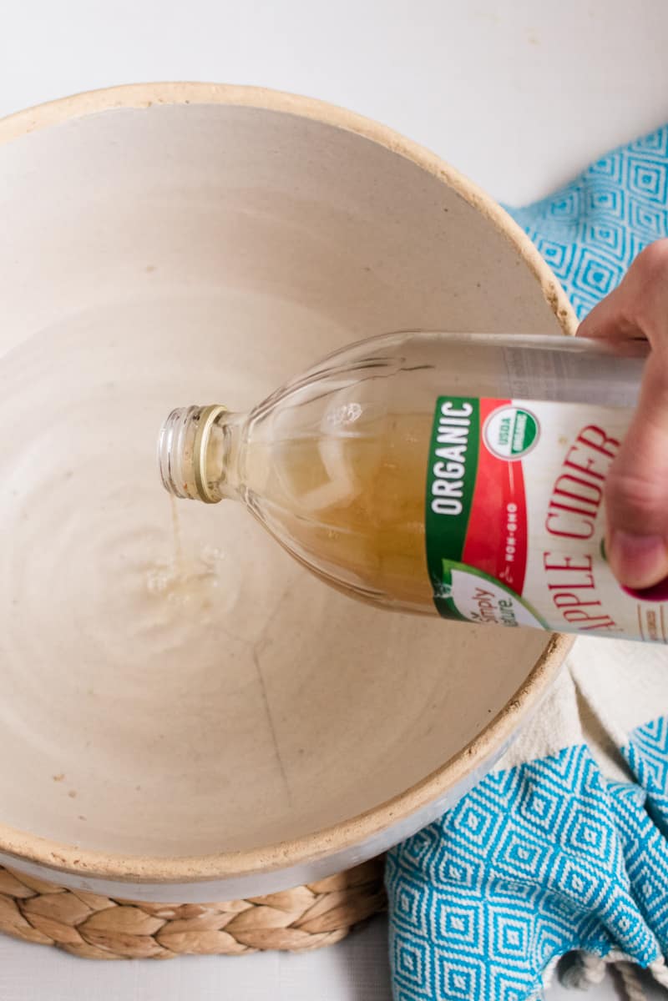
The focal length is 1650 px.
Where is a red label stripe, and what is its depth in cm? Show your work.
Position in the image: (498, 514)
Opposite edges: (490, 399), (508, 586)
Size in pixels = √((508 - 490)² + (586 - 399)²) = 188 px
True size ≈ 4.8 cm
Depth = focal length · true size / size in pixels = 1650 · 4.8 / 188 = 42.1 cm
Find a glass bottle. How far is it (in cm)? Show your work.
Position in the image: (436, 476)
Opposite edges: (164, 436), (600, 500)
Size in pixels = √((600 - 164)² + (500 - 436)²) = 441 px
True size ≈ 12.1 cm
Depth = focal length · true size / size in pixels = 1650 · 12.1 / 441 = 45.3 cm
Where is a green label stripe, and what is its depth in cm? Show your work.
Position in the image: (451, 482)
Opposite edges: (437, 606), (461, 396)
Size in pixels = √((461 - 437)² + (606 - 396)²) = 211 px
True size ≈ 5.5 cm
Depth = focal length · true size / size in pixels = 1650 · 5.5 / 211 = 43.0 cm
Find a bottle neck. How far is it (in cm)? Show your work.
Position in the image: (200, 452)
Opposite edges: (199, 500), (202, 406)
Size in pixels = √((202 - 199)² + (500 - 406)²) = 94 px
True size ≈ 2.8 cm
Depth = focal length · true size / size in pixels = 1650 · 2.8 / 94 = 49.1 cm
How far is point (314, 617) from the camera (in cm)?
59.6
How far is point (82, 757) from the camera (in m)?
0.560
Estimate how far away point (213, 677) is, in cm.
58.9
